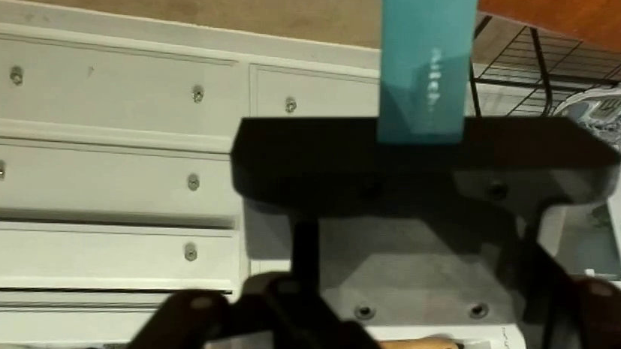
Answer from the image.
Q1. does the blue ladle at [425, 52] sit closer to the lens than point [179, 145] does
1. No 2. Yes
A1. 2. Yes

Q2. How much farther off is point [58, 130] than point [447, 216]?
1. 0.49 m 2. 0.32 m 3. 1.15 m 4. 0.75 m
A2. 3. 1.15 m

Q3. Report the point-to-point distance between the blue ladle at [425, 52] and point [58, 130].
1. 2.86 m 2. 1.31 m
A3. 2. 1.31 m

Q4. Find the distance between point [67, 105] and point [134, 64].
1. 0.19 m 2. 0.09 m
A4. 1. 0.19 m

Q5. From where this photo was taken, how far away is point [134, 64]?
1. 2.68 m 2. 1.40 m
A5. 2. 1.40 m

